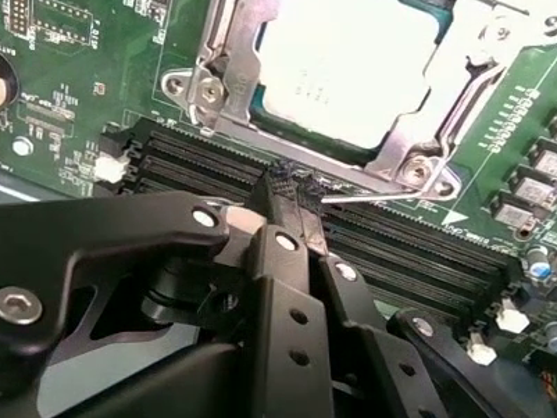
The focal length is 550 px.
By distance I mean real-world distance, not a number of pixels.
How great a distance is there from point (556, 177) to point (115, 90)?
0.142 meters

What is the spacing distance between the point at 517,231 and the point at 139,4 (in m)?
0.142

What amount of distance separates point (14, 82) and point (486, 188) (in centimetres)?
16.3

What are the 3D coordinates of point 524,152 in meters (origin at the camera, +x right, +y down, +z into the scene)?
(0.075, -0.017, 0.174)

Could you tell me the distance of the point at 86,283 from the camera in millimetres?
87

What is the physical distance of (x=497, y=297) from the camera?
19.4 cm

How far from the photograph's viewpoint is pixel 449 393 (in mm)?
106

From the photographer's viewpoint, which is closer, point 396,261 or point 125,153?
point 125,153

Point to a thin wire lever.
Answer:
(388,199)

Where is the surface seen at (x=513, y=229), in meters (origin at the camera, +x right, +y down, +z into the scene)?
(0.078, 0.007, 0.190)

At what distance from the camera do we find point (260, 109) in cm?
17.4

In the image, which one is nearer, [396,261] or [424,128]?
[424,128]

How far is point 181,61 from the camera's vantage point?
0.575ft

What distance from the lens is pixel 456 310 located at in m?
0.210

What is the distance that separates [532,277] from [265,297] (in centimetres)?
13.3

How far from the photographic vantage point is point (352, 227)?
19.8 cm

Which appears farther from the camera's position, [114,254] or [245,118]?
[245,118]

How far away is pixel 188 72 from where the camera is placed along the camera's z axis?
176 mm
